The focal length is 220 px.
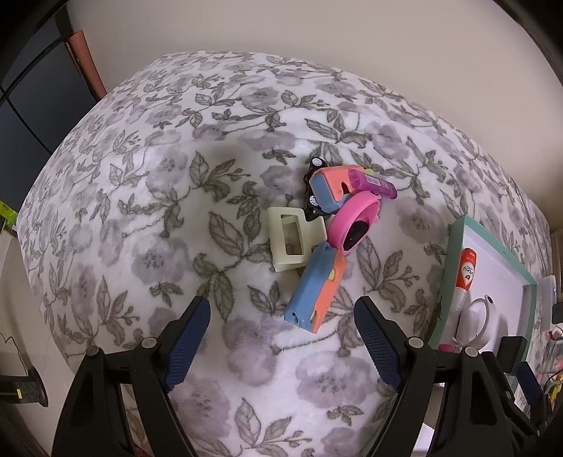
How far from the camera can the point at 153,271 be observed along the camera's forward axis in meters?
0.197

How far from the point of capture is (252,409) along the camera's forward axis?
0.153m

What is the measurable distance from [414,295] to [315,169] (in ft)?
0.543

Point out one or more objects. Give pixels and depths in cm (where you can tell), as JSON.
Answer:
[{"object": "blue-and-orange toy car", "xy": [330, 186], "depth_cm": 17.1}, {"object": "blue-and-orange block", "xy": [312, 288], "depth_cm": 16.0}, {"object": "cream hair clip", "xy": [291, 239], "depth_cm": 18.5}, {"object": "dark cabinet", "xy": [35, 105]}, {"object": "purple tube", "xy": [376, 185], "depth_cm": 19.3}, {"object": "pink watch", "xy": [355, 221]}]

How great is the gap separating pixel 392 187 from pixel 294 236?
13.4 cm

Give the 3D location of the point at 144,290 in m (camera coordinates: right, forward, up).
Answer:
(-0.143, 0.190, -0.052)

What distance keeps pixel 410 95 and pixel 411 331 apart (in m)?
0.429

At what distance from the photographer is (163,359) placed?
0.065 meters

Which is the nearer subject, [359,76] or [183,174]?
[183,174]

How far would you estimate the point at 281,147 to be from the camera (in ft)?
0.801

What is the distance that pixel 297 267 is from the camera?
0.187 m

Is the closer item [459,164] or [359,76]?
[459,164]

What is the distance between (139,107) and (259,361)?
486 mm

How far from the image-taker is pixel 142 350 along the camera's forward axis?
0.065 meters

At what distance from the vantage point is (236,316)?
18.5 cm

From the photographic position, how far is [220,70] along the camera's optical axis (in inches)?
13.39

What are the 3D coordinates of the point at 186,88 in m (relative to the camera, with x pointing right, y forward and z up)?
(-0.186, 0.319, 0.304)

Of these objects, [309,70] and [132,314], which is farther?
[309,70]
